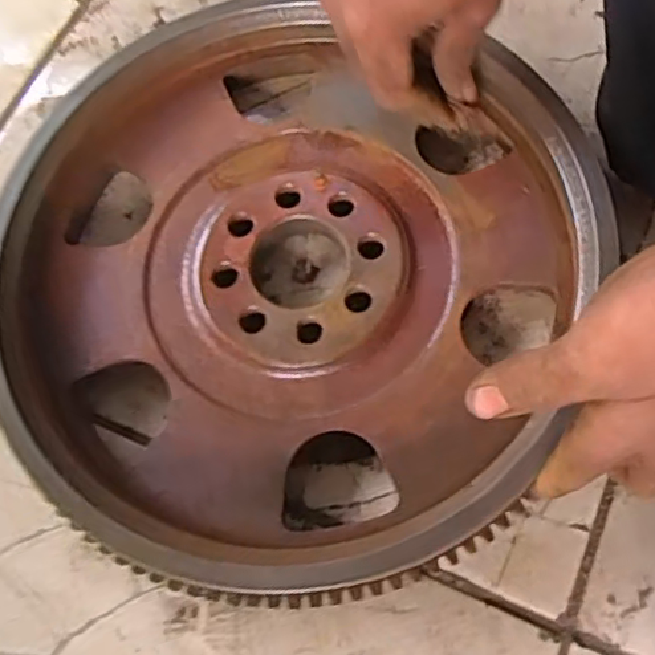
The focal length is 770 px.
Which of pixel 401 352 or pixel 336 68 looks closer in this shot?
pixel 401 352

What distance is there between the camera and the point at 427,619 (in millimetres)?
370

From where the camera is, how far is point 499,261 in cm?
38.9

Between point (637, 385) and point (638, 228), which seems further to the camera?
point (638, 228)

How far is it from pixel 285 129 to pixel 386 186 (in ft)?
0.22

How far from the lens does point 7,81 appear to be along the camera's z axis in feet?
1.62

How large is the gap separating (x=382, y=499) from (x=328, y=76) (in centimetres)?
23.9

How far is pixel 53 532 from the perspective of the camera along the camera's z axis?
15.76 inches

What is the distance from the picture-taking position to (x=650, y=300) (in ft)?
0.71

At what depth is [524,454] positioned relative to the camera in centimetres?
33.3

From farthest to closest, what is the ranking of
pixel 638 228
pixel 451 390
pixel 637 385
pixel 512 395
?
pixel 638 228 > pixel 451 390 > pixel 512 395 > pixel 637 385

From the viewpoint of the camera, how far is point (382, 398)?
1.236 ft

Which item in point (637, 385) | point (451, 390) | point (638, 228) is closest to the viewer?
point (637, 385)

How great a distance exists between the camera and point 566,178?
379mm

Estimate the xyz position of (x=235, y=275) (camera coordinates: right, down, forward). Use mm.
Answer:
(-48, -28, 404)

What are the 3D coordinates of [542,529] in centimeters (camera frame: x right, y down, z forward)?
(10.3, 9.7, 36.9)

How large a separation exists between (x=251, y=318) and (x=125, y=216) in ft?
0.37

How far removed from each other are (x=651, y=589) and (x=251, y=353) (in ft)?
0.72

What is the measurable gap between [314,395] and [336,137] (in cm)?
14.8

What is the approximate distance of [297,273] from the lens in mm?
424

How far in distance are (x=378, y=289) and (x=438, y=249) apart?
0.128ft

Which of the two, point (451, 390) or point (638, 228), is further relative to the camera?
point (638, 228)

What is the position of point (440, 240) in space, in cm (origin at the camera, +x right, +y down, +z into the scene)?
(6.0, -4.6, 40.0)
